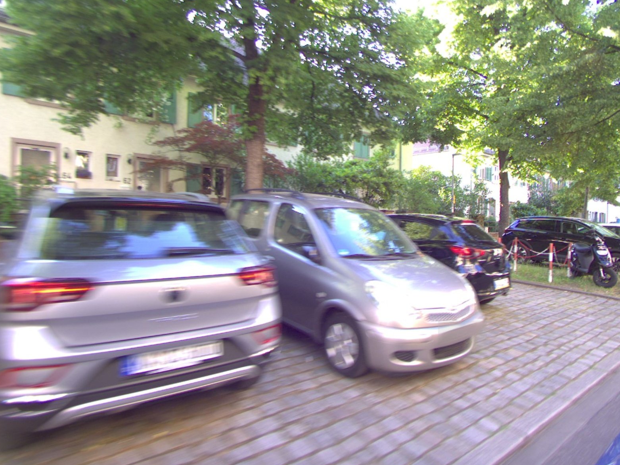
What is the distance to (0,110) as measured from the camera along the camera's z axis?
487 inches

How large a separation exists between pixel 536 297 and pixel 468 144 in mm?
16502

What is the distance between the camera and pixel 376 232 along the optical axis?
14.9 ft

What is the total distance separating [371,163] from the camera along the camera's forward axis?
1643cm

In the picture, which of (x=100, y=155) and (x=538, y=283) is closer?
(x=538, y=283)

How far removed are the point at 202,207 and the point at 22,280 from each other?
3.77ft

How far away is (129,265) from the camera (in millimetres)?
2219

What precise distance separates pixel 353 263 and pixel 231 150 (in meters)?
11.5

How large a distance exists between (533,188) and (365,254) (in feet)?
125

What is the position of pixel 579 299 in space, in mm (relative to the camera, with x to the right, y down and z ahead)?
(5131, 1234, 7306)

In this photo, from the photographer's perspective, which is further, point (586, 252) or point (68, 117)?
point (68, 117)

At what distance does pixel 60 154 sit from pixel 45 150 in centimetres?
45

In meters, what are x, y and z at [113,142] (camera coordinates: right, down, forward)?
(-6.99, -3.09, 14.28)

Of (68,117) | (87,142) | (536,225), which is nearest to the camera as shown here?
(68,117)

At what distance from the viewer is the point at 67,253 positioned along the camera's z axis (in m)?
2.24

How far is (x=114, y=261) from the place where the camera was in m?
2.20

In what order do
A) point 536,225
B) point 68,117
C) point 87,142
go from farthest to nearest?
point 87,142
point 536,225
point 68,117

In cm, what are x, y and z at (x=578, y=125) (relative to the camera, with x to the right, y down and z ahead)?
(721, -275, 1022)

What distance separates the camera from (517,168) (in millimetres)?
17406

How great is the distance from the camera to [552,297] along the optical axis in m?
7.40

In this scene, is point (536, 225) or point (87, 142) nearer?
point (536, 225)

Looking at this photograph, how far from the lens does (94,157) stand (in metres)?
13.9

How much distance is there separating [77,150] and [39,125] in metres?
1.25
